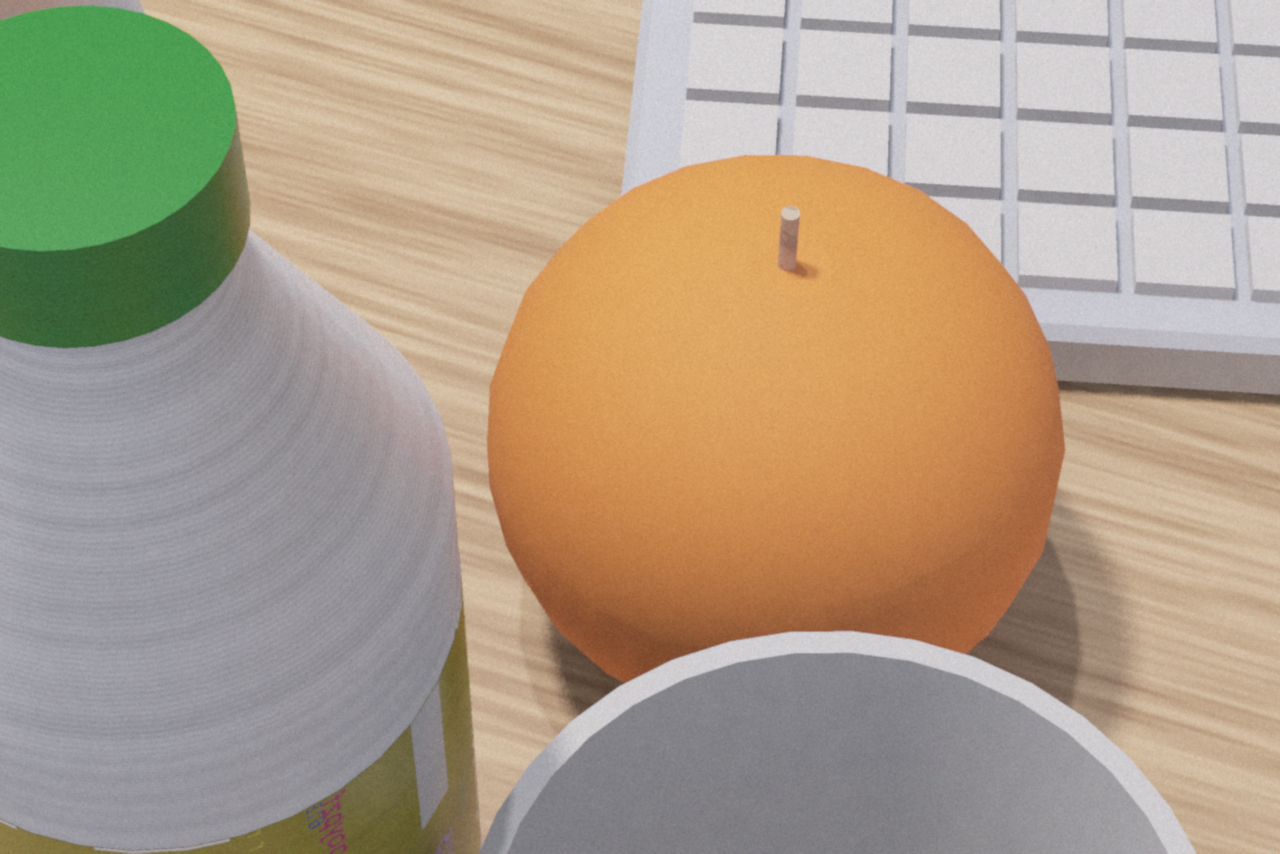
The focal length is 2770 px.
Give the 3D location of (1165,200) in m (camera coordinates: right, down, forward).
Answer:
(0.088, -0.038, 0.463)

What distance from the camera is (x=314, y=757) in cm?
28.0

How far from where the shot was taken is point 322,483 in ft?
0.880

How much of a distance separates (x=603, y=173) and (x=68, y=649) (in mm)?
239

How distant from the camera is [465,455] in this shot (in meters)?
0.450

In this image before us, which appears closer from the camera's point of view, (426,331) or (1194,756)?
(1194,756)

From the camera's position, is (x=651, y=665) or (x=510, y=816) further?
(x=651, y=665)

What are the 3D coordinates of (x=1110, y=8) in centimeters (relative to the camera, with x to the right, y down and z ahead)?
(8.4, -7.5, 49.5)

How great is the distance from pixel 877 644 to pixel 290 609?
8.8 centimetres

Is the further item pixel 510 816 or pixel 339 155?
pixel 339 155

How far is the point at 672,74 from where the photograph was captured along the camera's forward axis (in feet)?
1.587

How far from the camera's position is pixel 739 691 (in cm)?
33.2

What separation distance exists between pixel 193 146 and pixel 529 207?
242mm

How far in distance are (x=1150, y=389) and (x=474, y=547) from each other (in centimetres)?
11.6

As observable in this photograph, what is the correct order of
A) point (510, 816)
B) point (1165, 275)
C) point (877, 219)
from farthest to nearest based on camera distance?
1. point (1165, 275)
2. point (877, 219)
3. point (510, 816)

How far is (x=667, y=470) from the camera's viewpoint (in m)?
0.366

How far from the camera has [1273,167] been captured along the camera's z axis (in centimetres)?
46.7

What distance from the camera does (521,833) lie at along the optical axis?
1.035ft

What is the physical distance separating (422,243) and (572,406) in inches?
4.38

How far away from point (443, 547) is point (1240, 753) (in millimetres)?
176

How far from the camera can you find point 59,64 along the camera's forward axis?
0.817ft

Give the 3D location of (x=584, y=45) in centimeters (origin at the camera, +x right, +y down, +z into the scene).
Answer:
(-1.0, -7.0, 50.8)

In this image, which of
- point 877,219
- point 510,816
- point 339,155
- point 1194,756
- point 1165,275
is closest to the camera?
point 510,816
